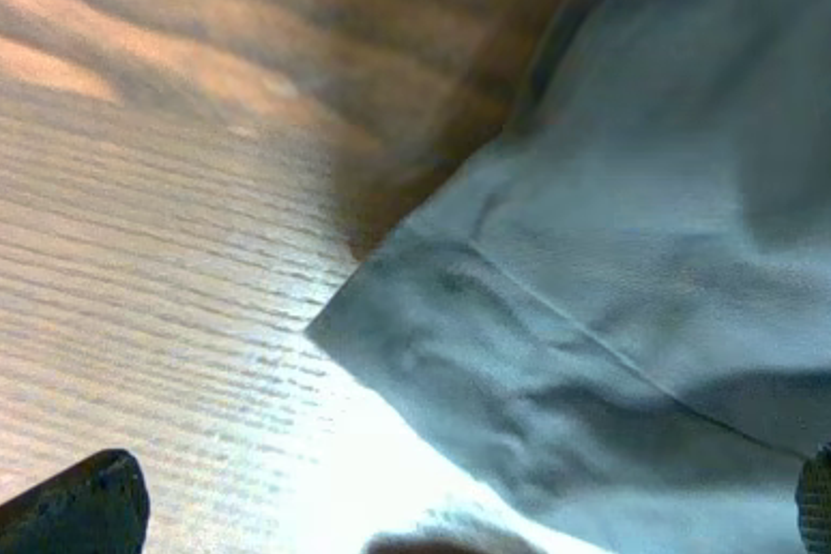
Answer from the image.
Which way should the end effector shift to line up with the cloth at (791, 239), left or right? Right, I think.
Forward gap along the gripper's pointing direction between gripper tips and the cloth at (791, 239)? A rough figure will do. The cloth at (791, 239): 6 cm.
